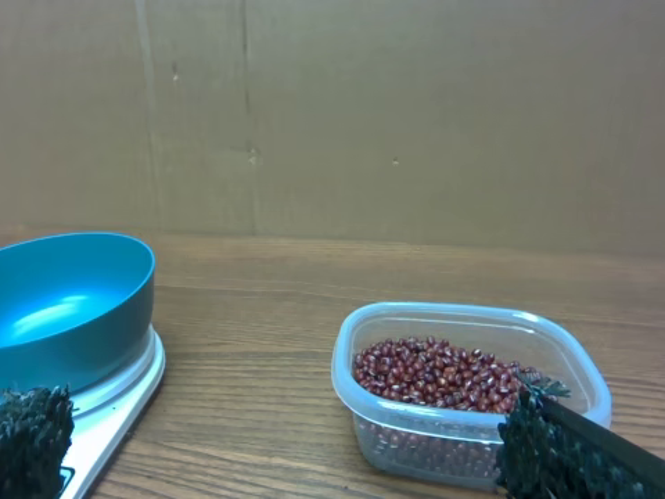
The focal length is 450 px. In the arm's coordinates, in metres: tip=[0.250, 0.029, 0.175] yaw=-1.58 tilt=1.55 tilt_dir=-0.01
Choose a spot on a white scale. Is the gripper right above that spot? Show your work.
White scale: pixel (110, 402)
Where the gripper would land: below the picture
Error right in the picture ~ -0.136 m
Error up in the picture ~ 0.172 m
Picture right, in the arm's axes = (cos(yaw), sin(yaw)) = (cos(-1.58), sin(-1.58)) = (-0.009, -1.000)
Picture up, in the arm's axes = (-sin(yaw), cos(yaw)) = (1.000, -0.009)
Move = error right * picture right + error up * picture up = -0.136 * (-0.009, -1.000) + 0.172 * (1.000, -0.009) = (0.173, 0.134) m
Goal = tip + move = (0.250, 0.029) + (0.173, 0.134) = (0.423, 0.163) m
Distance to move = sqrt(0.173**2 + 0.134**2) = 0.219 m
Lined up (within 0.02 m)? 0.219 >= 0.02, so no
